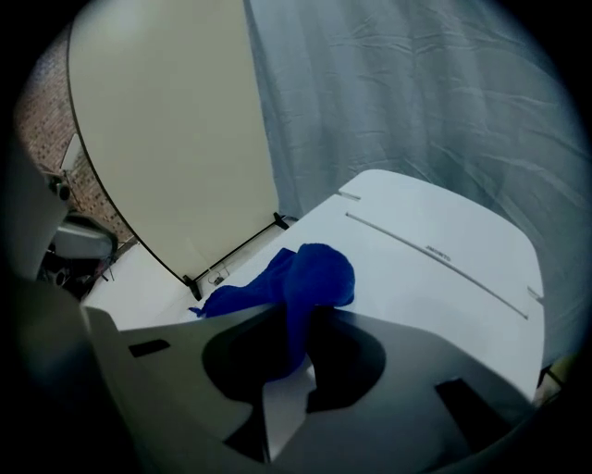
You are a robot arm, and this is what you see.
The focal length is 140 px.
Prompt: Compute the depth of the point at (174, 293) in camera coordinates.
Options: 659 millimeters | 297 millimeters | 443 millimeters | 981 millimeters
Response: 659 millimeters

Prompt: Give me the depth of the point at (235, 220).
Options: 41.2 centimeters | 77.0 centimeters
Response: 77.0 centimeters

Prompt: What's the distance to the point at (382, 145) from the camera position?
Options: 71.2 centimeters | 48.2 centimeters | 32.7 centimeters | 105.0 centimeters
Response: 32.7 centimeters

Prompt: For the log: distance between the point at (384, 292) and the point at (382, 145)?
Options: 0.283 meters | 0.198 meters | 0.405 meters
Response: 0.405 meters

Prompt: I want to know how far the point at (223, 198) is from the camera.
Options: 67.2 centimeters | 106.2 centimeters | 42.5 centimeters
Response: 67.2 centimeters

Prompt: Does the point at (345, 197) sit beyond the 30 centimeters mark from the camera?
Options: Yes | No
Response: No

